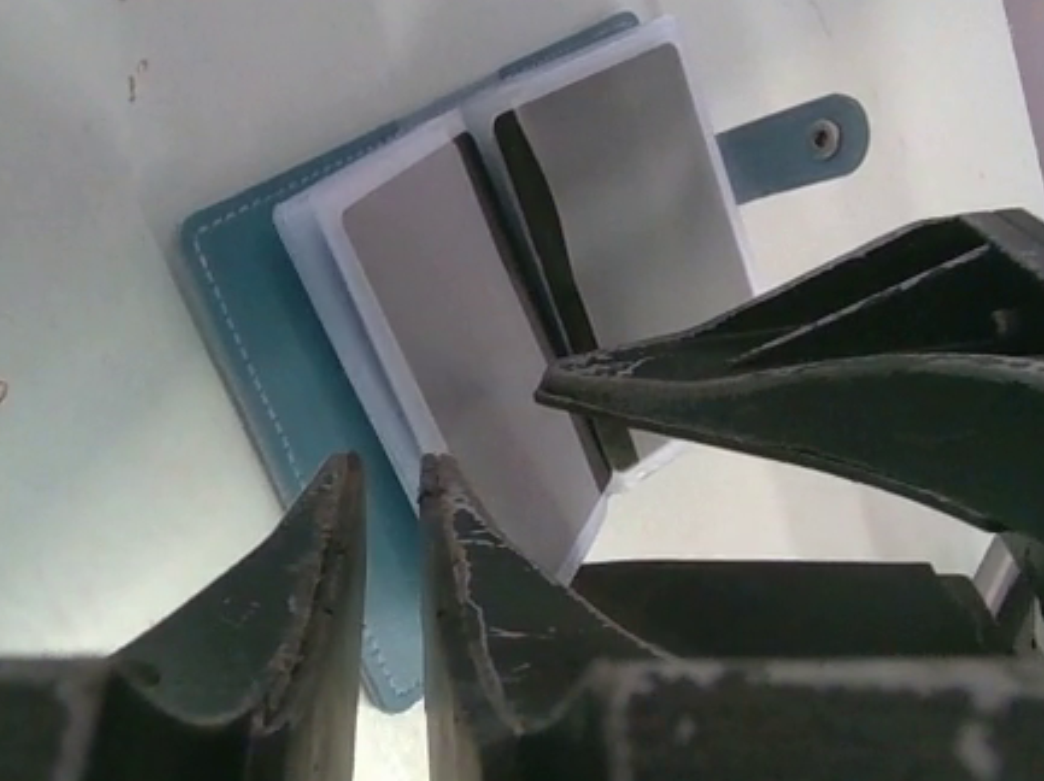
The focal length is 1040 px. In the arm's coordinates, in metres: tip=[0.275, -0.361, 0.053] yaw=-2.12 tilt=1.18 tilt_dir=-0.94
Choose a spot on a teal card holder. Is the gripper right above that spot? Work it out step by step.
Teal card holder: at (247, 307)
Spot straight below the gripper: (216, 480)
Gap right in the image: about 0.004 m
Gap up in the image: about 0.032 m
Image right, in the arm's axes = (cos(yaw), sin(yaw)) = (cos(-2.12), sin(-2.12)) = (-0.522, -0.853)
Image up, in the arm's axes = (-sin(yaw), cos(yaw)) = (0.853, -0.522)
Move = gap right * image right + gap up * image up = 0.004 * (-0.522, -0.853) + 0.032 * (0.853, -0.522) = (0.025, -0.020) m
Goal = tip + move = (0.275, -0.361) + (0.025, -0.020) = (0.300, -0.381) m
Length of the move = sqrt(0.025^2 + (-0.020)^2) = 0.032 m
Lined up (within 0.02 m)? 0.032 >= 0.02, so no
